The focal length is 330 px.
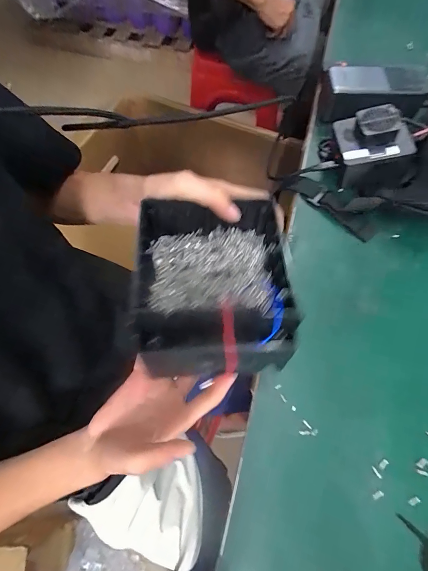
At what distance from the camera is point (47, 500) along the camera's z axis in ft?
1.012

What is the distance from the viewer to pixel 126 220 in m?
0.355

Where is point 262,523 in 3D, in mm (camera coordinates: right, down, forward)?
(42, 206, 282)

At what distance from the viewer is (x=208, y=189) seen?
28.0 cm

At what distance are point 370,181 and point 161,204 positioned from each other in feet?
0.877

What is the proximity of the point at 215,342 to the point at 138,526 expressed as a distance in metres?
0.341

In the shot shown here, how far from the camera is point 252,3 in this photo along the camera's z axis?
2.354 feet

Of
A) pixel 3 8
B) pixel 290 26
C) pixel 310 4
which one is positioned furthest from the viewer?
pixel 3 8

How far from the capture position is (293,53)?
2.795 ft

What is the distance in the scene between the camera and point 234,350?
0.745ft

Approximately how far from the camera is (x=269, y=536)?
0.277 meters

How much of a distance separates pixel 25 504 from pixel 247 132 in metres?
0.922

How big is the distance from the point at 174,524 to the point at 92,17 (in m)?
1.785

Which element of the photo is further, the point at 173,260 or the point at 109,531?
the point at 109,531

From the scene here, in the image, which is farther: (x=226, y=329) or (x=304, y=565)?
(x=304, y=565)

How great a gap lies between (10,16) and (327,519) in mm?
2098

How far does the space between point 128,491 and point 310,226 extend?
1.343ft

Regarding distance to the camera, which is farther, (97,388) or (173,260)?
(97,388)

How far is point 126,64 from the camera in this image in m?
1.551

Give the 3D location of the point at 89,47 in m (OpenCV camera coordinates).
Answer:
(-0.575, -1.101, 1.507)

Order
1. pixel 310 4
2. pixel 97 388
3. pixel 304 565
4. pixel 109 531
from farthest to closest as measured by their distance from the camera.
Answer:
pixel 310 4, pixel 109 531, pixel 97 388, pixel 304 565

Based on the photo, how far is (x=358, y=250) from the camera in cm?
38.1

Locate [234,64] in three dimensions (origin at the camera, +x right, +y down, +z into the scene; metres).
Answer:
(0.058, -0.627, 0.926)
